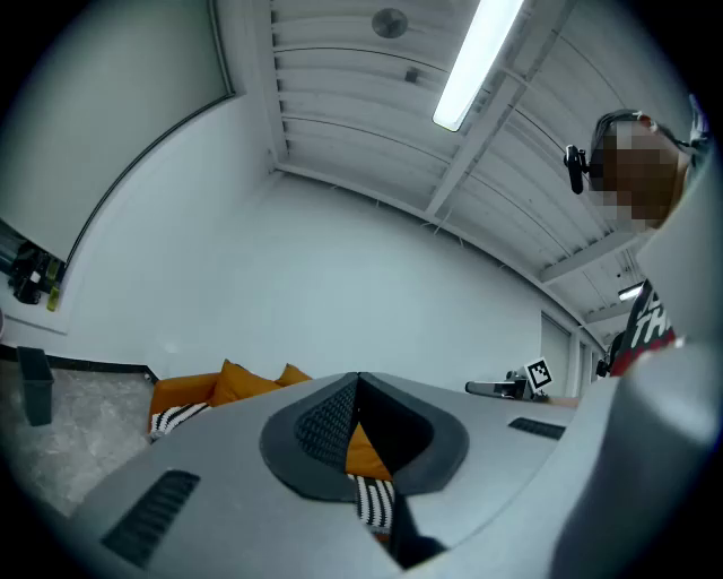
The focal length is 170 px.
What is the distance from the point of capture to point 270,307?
1.29 m

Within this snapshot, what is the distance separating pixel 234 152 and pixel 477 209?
237.3 centimetres

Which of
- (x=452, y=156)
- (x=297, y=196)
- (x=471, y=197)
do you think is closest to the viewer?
(x=452, y=156)

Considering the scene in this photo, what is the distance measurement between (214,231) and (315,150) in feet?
4.36

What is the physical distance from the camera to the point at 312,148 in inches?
59.38

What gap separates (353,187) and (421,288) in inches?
49.17

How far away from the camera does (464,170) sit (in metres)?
1.08

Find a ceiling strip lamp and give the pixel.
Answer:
(476, 63)

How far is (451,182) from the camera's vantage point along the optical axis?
1222 millimetres

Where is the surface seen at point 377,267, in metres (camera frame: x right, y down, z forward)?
(0.153, -0.196, 1.538)

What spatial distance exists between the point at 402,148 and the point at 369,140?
1.020ft

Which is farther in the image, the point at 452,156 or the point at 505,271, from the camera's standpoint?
the point at 505,271

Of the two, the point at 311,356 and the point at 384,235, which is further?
the point at 384,235

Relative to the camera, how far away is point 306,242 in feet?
4.98

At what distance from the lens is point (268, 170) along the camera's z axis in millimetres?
1580

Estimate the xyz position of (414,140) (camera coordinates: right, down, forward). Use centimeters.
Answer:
(44.6, -125.2, 113.9)

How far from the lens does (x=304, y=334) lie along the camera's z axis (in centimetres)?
127.6

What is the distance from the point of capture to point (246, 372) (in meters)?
0.96
